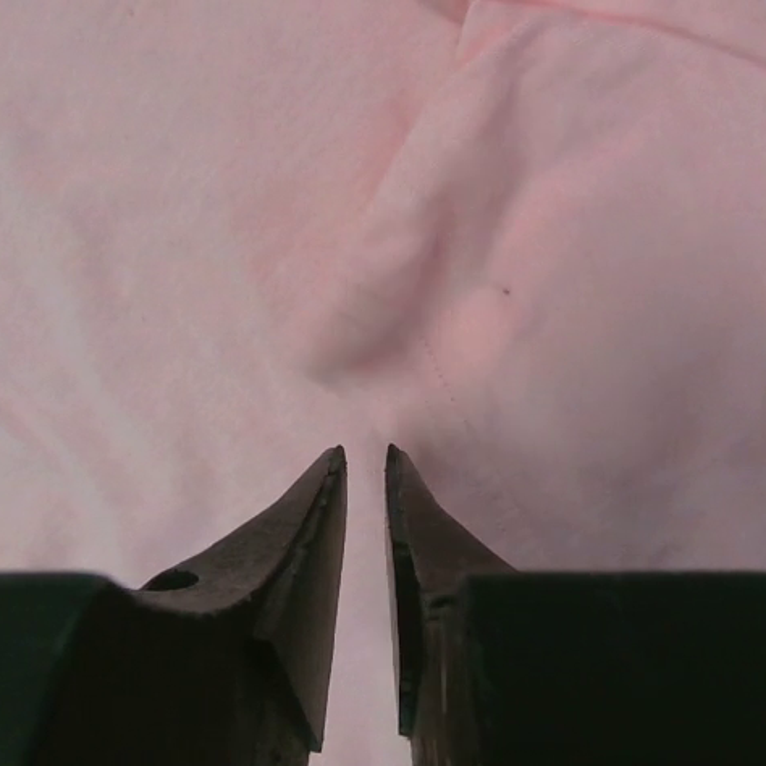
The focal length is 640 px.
> How far does the hand need to go straight ahead to be even with the bunched wrinkle at (374, 275)? Use a full sentence.
The remaining forward travel before the fingers are even with the bunched wrinkle at (374, 275) is 3.6 cm.
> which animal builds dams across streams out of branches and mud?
a beaver
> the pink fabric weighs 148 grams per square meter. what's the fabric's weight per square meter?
it's 148 grams per square meter.
> By how much, and which way, is the bunched wrinkle at (374, 275) off to the side of the gripper? Use a full sentence.
The left/right gap between the gripper fingers and the bunched wrinkle at (374, 275) measures 0.2 cm to the right.
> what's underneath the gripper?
a wrinkled pink cloth
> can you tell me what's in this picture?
a dark two-fingered gripper is held over a wrinkled pale pink cloth.
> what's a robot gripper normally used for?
it's used for grabbing and holding things.
